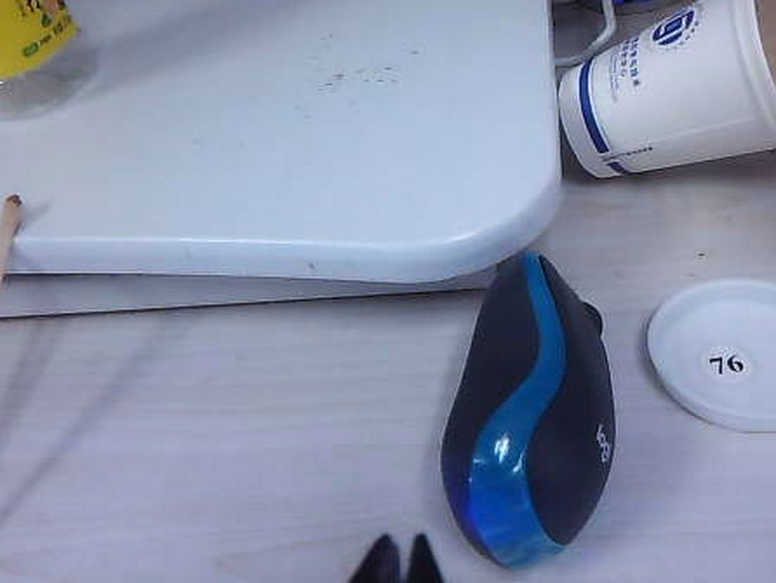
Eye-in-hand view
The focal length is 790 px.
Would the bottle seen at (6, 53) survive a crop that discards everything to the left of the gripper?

no

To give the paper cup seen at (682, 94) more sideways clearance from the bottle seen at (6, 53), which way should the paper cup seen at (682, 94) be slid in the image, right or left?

right

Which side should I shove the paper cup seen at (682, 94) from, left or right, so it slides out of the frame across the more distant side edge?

right

